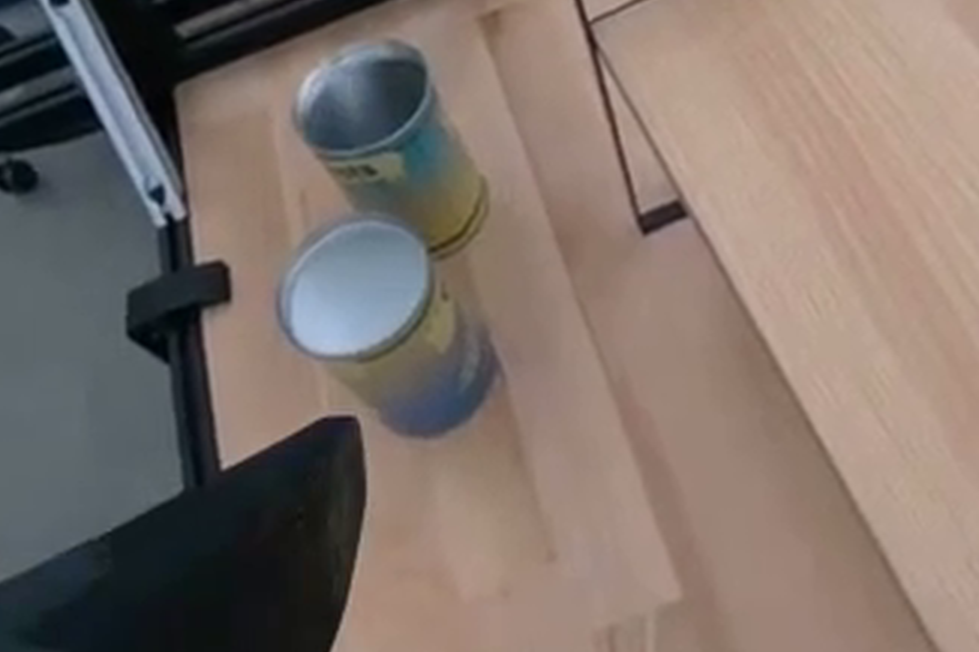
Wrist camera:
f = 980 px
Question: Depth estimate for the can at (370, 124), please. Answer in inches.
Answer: 18.2 in

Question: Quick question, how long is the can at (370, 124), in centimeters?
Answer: 11.2 cm

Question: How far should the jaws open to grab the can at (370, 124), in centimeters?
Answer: 5.8 cm

